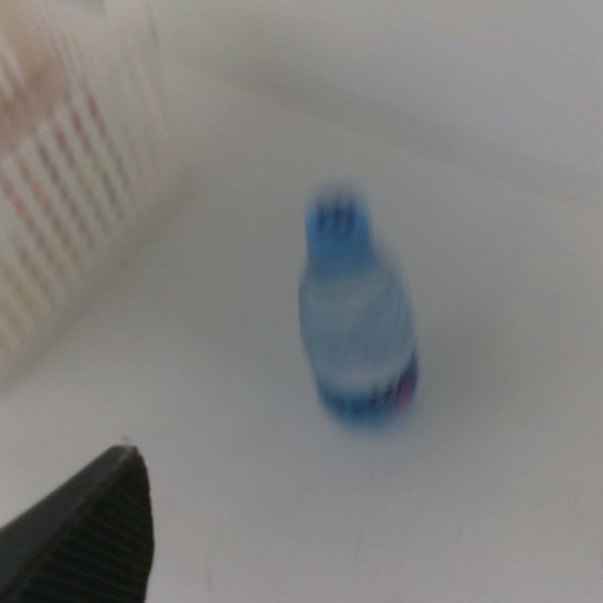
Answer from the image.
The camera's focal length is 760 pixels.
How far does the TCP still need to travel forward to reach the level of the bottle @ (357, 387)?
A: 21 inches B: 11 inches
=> B
